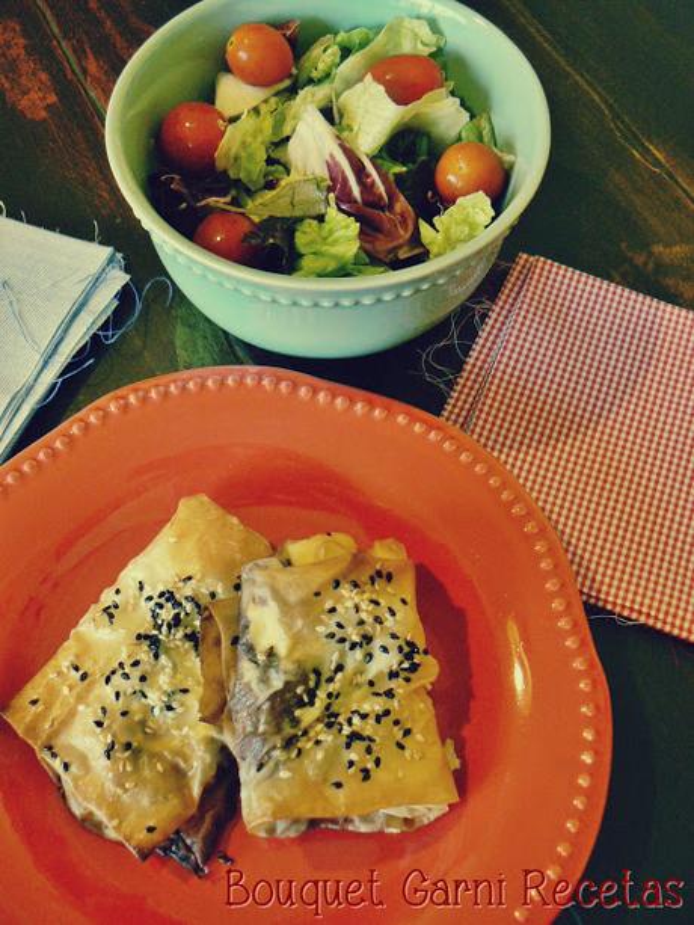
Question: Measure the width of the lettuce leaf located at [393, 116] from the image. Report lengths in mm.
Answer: 51 mm

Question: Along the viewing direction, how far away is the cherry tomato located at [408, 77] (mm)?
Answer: 492 mm

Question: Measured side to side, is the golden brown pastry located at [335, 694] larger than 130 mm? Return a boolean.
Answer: False

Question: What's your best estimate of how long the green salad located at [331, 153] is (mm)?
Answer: 138 mm

